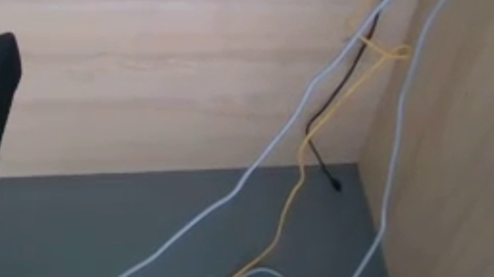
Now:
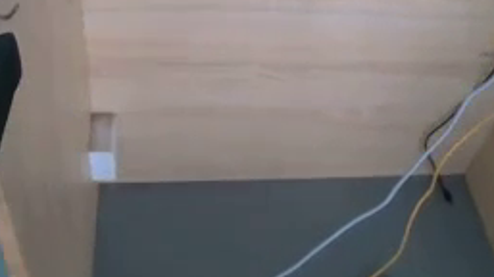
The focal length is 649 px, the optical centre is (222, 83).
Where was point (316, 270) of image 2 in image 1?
[191, 259]
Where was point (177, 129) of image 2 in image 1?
[50, 121]
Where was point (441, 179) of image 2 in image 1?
[324, 168]
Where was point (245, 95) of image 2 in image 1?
[110, 85]
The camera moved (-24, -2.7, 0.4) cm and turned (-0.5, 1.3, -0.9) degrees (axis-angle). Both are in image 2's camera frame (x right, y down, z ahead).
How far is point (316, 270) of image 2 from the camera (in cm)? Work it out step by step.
Match in image 1: (191, 259)
Lens distortion: small
With the camera's turn undone = (191, 259) rotated by (0.5, -1.3, 0.9) degrees = (174, 253)
Disparity in x = 174 - 316 = -142 px
Pixels from centre = 174 - 222 = -48 px
Depth = (focal length × move right - pixels from centre × move ahead) / disparity = (649 × (-24) - (-48) × 0.4) / (-142) = (-15576 - (-19.2)) / (-142) = -15556.8 / (-142) = 109.6 cm
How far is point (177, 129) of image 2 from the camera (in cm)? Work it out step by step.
Match in image 1: (50, 121)
Lens distortion: small
With the camera's turn undone = (50, 121) rotated by (0.5, -1.3, 0.9) degrees = (34, 113)
Disparity in x = 34 - 177 = -143 px
Pixels from centre = 34 - 222 = -188 px
Depth = (focal length × move right - pixels from centre × move ahead) / disparity = (649 × (-24) - (-188) × 0.4) / (-143) = (-15576 - (-75.2)) / (-143) = -15500.8 / (-143) = 108.4 cm
